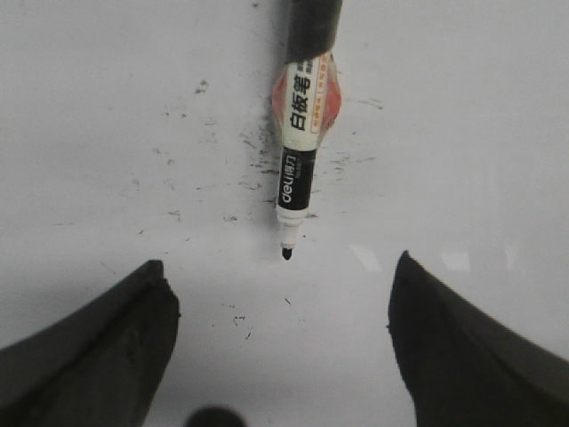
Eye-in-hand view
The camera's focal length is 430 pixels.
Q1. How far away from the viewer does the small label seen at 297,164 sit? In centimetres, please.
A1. roughly 18.0 centimetres

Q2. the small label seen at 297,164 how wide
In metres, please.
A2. roughly 0.013 metres

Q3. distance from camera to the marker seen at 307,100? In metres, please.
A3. roughly 0.168 metres

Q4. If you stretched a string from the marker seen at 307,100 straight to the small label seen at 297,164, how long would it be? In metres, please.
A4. roughly 0.027 metres

